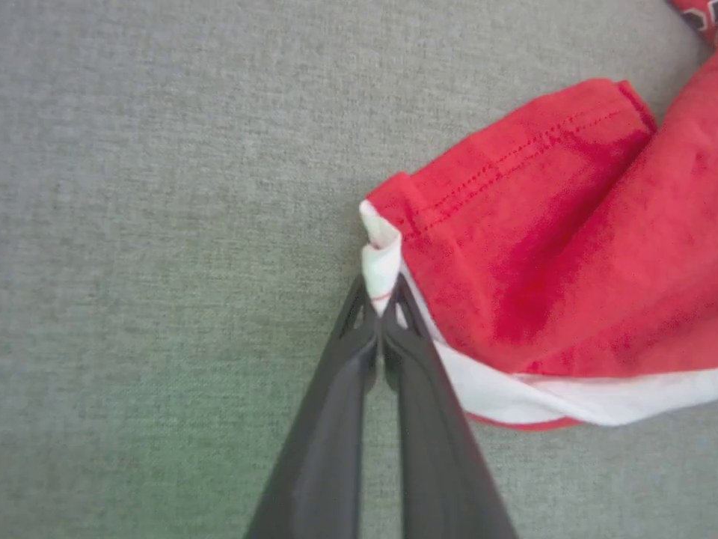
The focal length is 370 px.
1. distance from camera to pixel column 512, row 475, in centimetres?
11.9 centimetres
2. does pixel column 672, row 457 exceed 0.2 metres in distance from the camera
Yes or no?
no
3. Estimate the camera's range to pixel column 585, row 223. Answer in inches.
4.8 inches
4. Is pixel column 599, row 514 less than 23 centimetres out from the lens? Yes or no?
yes
